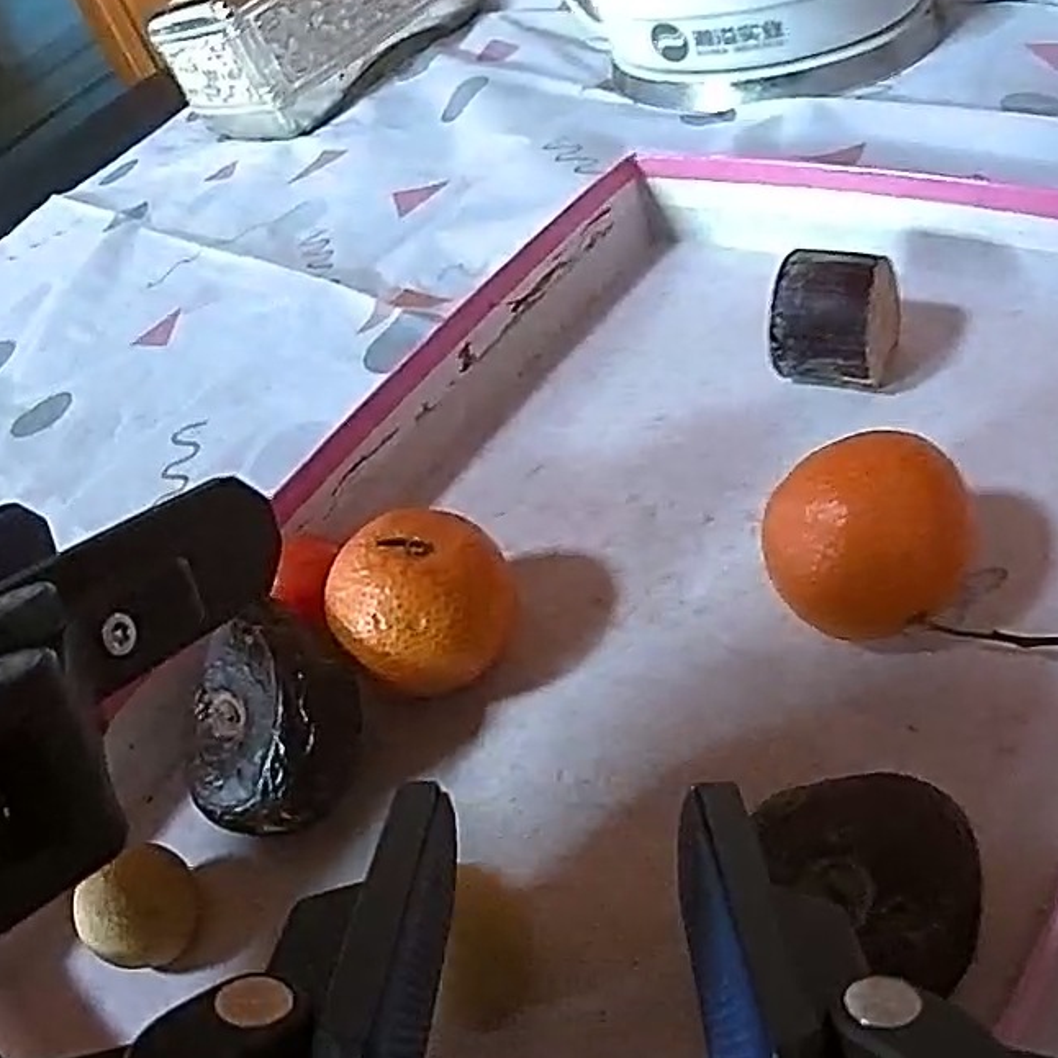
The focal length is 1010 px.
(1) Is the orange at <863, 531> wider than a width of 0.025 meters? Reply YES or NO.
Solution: YES
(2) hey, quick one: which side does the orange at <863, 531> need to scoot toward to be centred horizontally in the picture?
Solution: left
